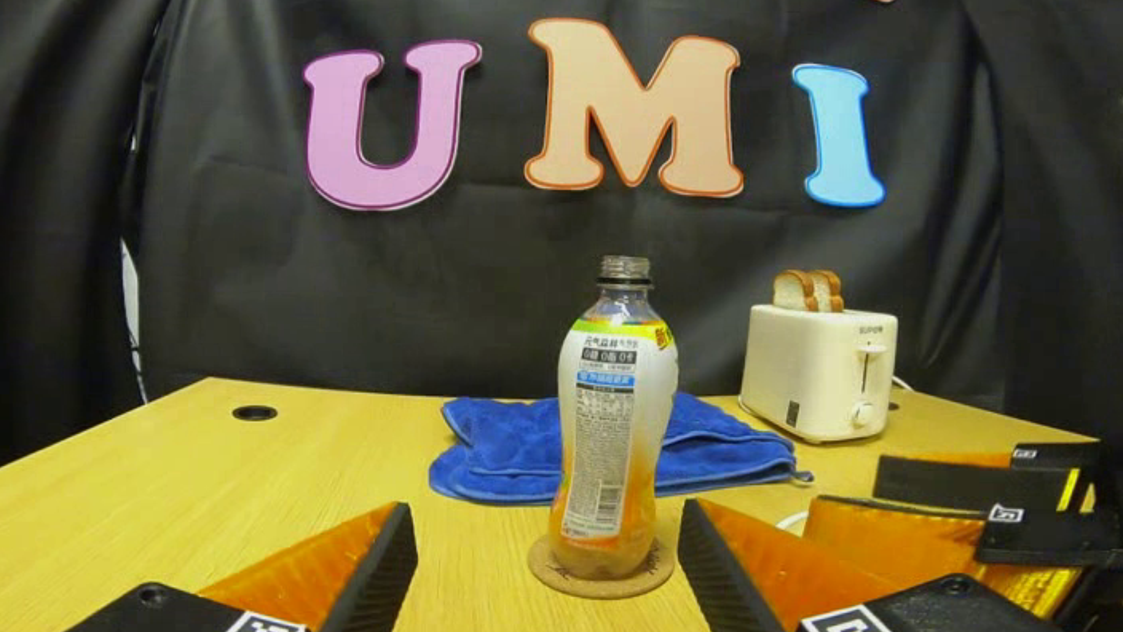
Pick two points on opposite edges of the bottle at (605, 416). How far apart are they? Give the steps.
Actual span ≈ 5.0 cm
Edges: (560, 414), (667, 421)
Span in the image = sqrt((667 - 560)^2 + (421 - 414)^2) = 107 px
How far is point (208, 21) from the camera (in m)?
0.560
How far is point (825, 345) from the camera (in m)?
0.466
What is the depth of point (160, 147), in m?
0.543
